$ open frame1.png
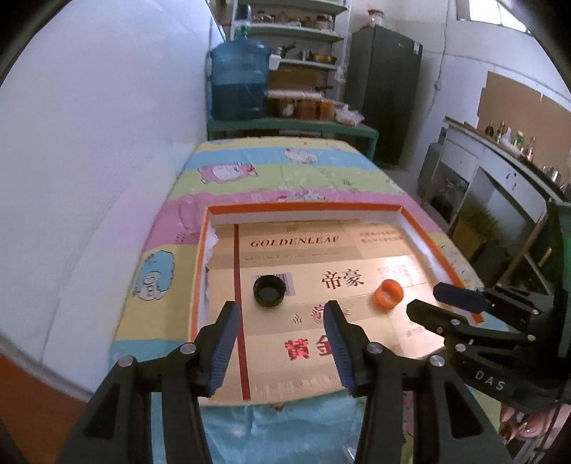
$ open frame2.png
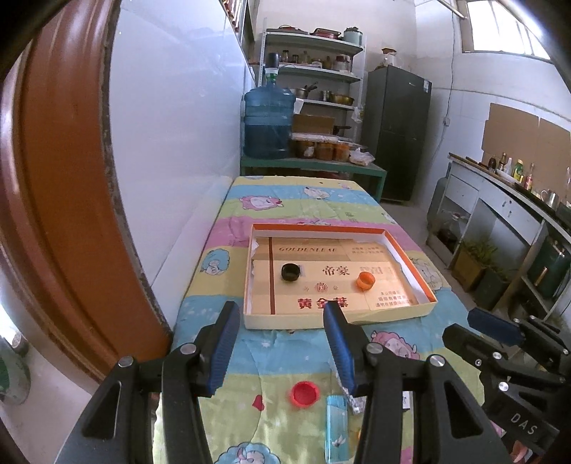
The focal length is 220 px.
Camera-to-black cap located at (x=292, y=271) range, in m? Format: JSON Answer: {"estimate_m": 0.349}
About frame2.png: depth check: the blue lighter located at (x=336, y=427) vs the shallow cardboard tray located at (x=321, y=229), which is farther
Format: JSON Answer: {"estimate": "shallow cardboard tray"}
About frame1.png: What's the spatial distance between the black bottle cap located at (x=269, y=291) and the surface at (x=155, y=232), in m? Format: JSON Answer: {"estimate_m": 0.195}
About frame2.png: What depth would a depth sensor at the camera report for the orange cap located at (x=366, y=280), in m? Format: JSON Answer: {"estimate_m": 0.352}
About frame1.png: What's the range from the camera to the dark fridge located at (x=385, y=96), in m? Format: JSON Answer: {"estimate_m": 1.479}
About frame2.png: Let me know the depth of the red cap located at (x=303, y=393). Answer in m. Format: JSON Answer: {"estimate_m": 0.201}
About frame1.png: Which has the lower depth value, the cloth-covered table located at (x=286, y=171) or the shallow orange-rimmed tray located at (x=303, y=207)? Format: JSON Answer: {"estimate": "shallow orange-rimmed tray"}
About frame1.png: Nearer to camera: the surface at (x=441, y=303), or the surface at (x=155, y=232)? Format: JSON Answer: {"estimate": "surface at (x=441, y=303)"}
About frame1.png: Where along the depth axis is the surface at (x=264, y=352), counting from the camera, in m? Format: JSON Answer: {"estimate_m": 0.171}
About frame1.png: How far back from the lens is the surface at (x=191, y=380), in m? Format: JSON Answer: {"estimate_m": 0.062}
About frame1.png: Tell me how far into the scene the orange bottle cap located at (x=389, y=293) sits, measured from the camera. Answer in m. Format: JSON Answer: {"estimate_m": 0.212}
